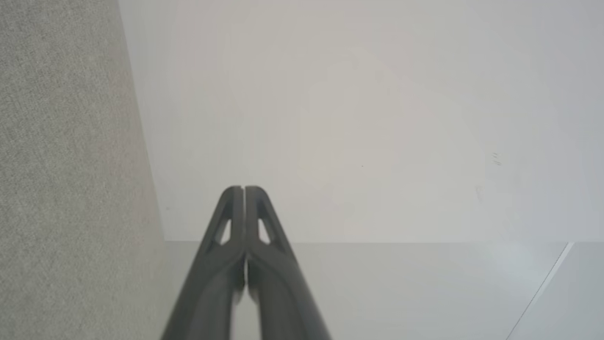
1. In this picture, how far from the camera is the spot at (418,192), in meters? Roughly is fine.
About 0.77m.
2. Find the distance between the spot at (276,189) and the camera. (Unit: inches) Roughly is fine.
It's roughly 29in from the lens.
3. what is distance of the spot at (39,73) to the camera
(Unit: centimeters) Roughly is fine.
Maybe 20cm.
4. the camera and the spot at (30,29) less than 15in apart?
Yes.
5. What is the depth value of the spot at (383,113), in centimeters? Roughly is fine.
Around 67cm.
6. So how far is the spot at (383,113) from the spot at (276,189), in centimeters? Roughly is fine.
The distance is about 25cm.
